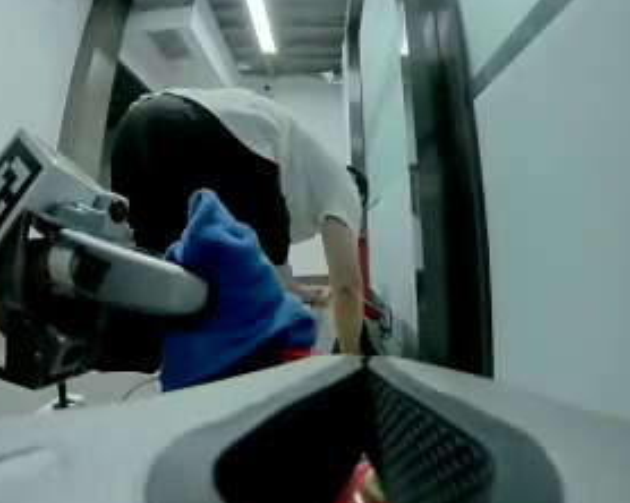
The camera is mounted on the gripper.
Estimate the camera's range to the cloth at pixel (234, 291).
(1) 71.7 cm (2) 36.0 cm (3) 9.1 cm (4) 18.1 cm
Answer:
(4)
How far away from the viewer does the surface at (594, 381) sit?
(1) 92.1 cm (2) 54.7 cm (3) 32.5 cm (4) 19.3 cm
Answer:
(3)
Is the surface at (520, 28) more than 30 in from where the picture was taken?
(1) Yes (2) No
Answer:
(2)
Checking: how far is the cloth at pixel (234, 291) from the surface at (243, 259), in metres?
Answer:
0.018 m
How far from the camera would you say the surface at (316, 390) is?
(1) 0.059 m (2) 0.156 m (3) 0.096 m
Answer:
(3)
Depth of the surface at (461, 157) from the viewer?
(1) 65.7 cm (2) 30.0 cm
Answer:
(1)
